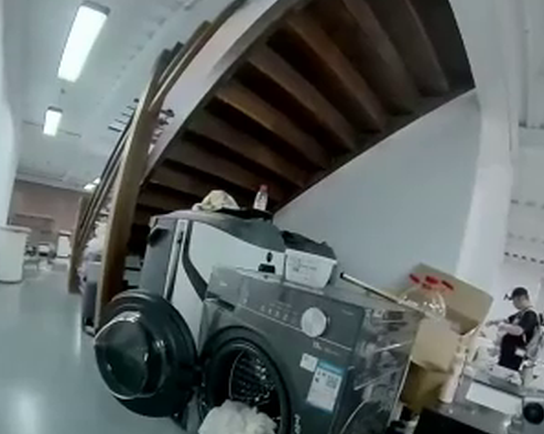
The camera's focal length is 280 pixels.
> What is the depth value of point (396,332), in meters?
It's roughly 0.67 m from the lens.
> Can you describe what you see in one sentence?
A front-loading washing machine stands in front of another appliance beneath a staircase in a large indoor space, with cardboard boxes beside it and a person in a cap in the background on the right.
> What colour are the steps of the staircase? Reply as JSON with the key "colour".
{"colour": "brown"}
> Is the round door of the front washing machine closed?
No, it is not closed.
